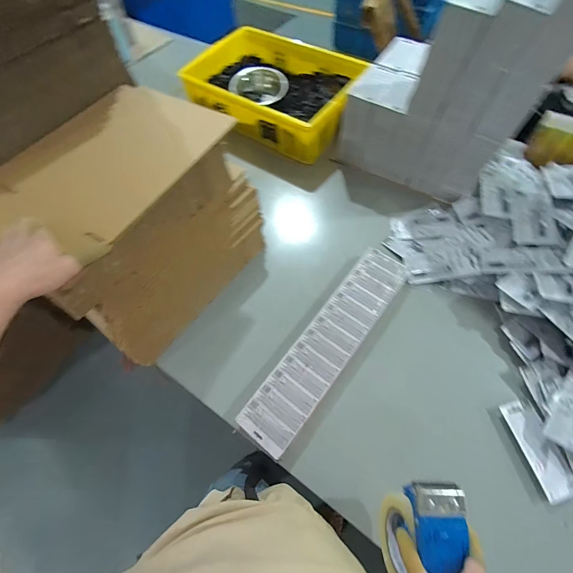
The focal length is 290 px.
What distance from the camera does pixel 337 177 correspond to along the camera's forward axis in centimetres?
89.6

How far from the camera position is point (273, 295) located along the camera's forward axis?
2.471ft

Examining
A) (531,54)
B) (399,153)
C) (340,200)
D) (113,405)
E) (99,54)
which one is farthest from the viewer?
(113,405)

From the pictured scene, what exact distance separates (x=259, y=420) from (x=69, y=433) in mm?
1172

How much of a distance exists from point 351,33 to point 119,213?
1.49 meters

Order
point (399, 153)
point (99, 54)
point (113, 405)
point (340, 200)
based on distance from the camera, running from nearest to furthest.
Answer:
point (99, 54) → point (399, 153) → point (340, 200) → point (113, 405)

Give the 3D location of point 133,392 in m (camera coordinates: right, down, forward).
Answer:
(-0.725, 0.503, 1.386)

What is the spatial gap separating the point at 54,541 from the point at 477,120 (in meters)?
1.94

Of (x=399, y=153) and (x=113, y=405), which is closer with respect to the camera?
(x=399, y=153)

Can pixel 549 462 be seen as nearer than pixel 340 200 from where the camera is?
Yes

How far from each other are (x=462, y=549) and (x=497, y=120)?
75.3 cm

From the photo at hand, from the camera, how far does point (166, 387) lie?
143.2 cm

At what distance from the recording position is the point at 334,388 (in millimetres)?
634

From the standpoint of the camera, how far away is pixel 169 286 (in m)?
0.64

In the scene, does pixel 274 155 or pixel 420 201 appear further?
pixel 274 155

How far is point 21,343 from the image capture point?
116.6cm

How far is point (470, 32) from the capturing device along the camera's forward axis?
1.779 ft

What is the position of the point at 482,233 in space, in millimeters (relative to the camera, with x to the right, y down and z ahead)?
(491, -132, 732)

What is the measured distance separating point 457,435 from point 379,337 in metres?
0.25

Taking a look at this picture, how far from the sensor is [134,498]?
1.26 meters

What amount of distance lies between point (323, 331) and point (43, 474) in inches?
53.43

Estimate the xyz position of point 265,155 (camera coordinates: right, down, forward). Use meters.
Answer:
(-0.072, -0.452, 1.009)

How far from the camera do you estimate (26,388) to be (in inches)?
49.97
